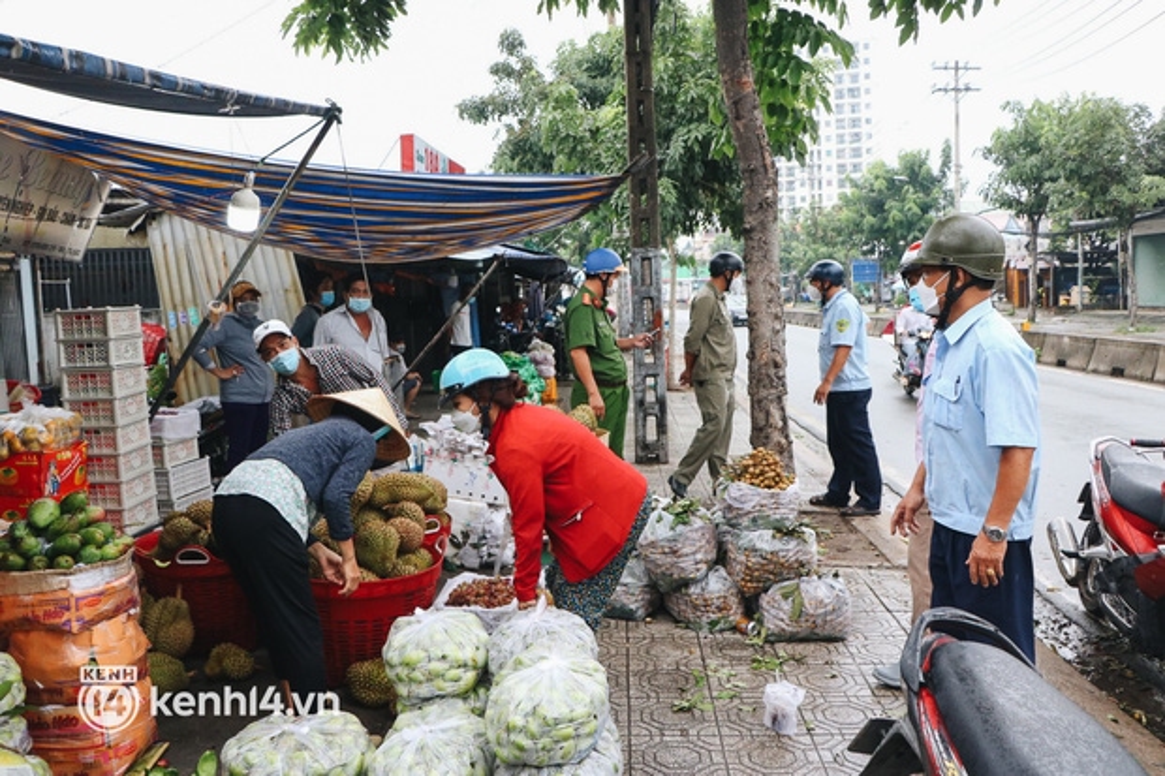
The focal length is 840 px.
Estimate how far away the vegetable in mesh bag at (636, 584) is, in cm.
472.3
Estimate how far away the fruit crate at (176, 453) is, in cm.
636.3
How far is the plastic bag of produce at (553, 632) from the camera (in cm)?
297.9
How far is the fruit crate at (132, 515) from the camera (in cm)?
549.2
